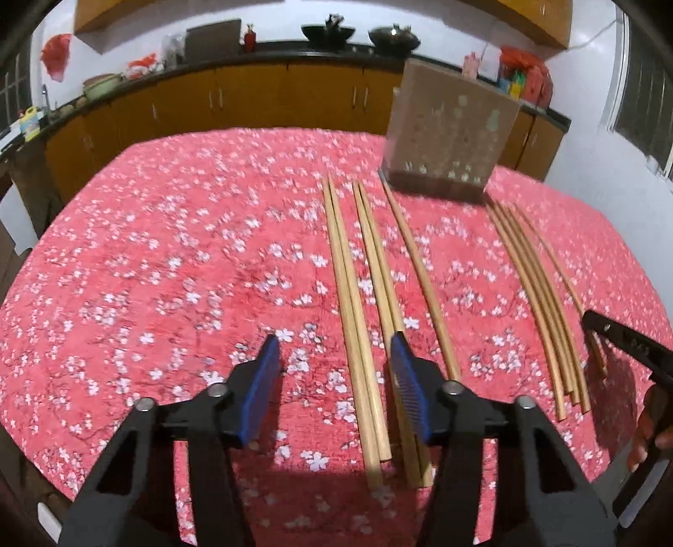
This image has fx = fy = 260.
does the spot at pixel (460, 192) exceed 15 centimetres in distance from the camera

yes

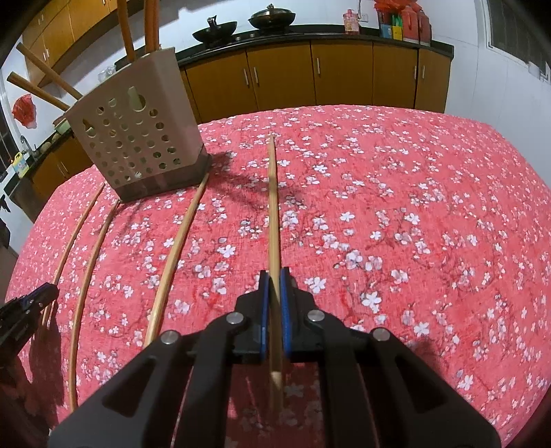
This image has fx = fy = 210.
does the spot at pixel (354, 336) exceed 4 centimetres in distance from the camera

yes

